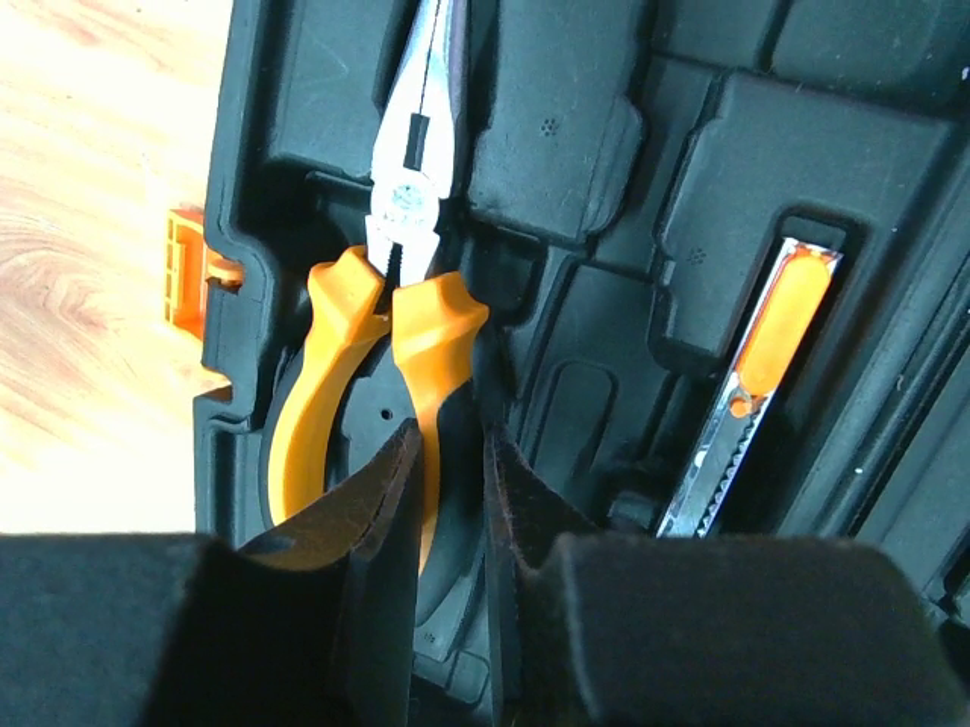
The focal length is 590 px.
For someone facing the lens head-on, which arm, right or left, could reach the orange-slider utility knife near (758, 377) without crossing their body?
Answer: left
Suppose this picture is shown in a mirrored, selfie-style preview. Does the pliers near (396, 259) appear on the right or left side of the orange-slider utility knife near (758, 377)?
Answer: right
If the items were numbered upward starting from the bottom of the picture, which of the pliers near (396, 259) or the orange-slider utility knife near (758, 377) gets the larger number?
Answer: the pliers
